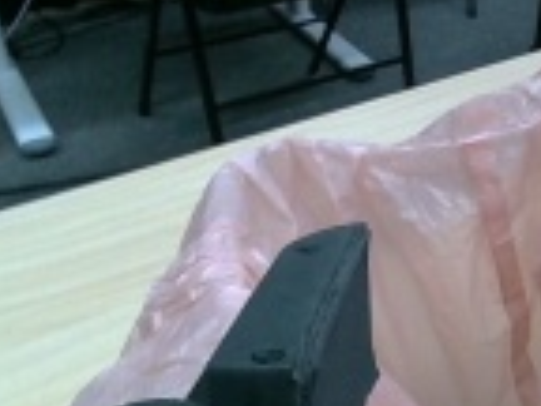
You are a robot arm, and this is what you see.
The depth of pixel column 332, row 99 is 1.918 m.
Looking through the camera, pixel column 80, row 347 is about 0.418 m away.
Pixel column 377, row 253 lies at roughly 0.292 m from the camera.
